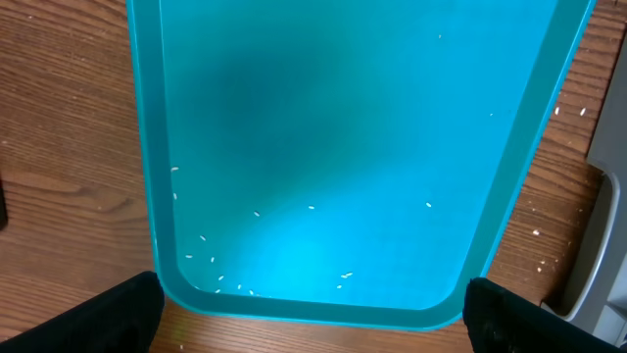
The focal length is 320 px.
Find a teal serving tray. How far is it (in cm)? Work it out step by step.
Position in the image: (345, 116)
Opposite edges: (144, 165), (529, 165)
Size in the image = 529 - 144 = 385 px
Physical size ≈ 30.4 cm
Distance from the camera = focal length * physical size / size in the image = 320 * 30.4 / 385 = 25.3 cm
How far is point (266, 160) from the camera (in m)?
0.262
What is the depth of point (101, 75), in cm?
24.0
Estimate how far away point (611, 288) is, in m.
0.245
